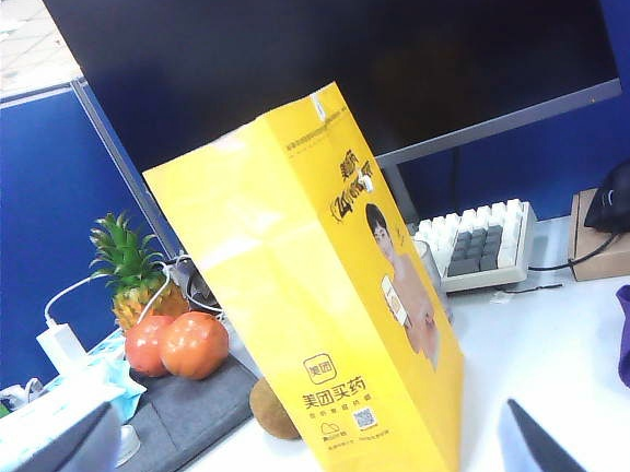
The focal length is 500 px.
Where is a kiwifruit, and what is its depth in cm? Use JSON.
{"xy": [271, 411], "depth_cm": 45.0}
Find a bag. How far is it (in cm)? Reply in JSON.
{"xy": [329, 327], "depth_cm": 31.8}
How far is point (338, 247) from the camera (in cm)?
30.4
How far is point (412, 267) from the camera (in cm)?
40.9
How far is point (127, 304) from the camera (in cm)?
73.1
